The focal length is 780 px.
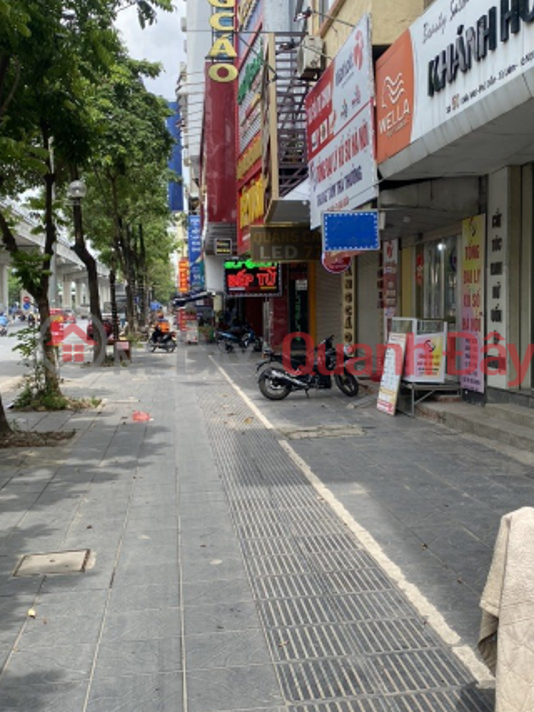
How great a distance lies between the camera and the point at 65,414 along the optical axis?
42.9 ft

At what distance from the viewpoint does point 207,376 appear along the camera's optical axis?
20272mm

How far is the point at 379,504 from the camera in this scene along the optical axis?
677 centimetres

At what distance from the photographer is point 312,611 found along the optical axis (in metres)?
4.52

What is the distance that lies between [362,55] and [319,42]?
3.86 meters

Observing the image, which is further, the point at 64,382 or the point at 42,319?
the point at 64,382

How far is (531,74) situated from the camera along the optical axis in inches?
259

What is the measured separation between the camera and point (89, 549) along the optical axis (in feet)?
18.9

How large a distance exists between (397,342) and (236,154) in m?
18.5

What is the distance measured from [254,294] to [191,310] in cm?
2656

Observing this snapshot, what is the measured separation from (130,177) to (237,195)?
5199 millimetres

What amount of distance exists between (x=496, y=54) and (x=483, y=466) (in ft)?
13.5

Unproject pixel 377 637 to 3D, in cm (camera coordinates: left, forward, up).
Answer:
(-58, 412, -148)

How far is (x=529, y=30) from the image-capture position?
21.7ft

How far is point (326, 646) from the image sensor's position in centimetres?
405

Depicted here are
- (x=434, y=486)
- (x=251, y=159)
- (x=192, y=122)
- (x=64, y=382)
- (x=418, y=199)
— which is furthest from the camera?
(x=192, y=122)

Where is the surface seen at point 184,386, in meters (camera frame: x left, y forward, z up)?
(1.86, 17.69, -0.67)

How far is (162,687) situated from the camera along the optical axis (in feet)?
11.9

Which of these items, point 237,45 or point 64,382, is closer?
point 64,382

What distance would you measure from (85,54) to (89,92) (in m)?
5.07

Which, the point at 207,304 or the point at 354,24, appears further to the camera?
the point at 207,304

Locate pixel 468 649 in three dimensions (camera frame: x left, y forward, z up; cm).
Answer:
(-101, 392, -147)

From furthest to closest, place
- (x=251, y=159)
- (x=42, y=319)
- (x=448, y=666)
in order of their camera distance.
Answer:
1. (x=251, y=159)
2. (x=42, y=319)
3. (x=448, y=666)
